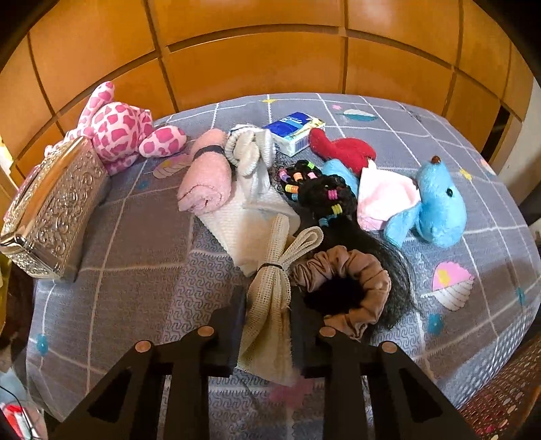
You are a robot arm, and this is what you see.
Which object has the greater depth, the pink spotted plush at (118, 131) or the tan scrunchie at (355, 288)? Reply in plain English.
Answer:
It's the pink spotted plush.
What's the camera depth reading for the rolled pink towel at (206, 175) (cm)? Reply in plain English.
Answer:
About 16.2 centimetres.
What's the distance between the rolled pink towel at (206, 175) and the tissue pack at (293, 131) (cm)? Reply in plain English.
Answer:
12.9 centimetres
Pick the nearer of the tissue pack at (293, 131) and the red plush at (341, 149). Reply in plain English.
Answer:
Closer: the red plush
From the viewpoint of this shot, is the grey checked cloth at (135, 270) under 35 centimetres away?
Answer:
Yes
If I'm looking through this camera, how far away is the surface at (299, 285) (cm)? Reply in plain English.
Answer:
Approximately 11.6 centimetres.
how far between the blue plush at (433, 206) and the white cloth at (250, 219)
Report lengths in cm. Reply in plain English.
Answer:
Roughly 15.3 centimetres.
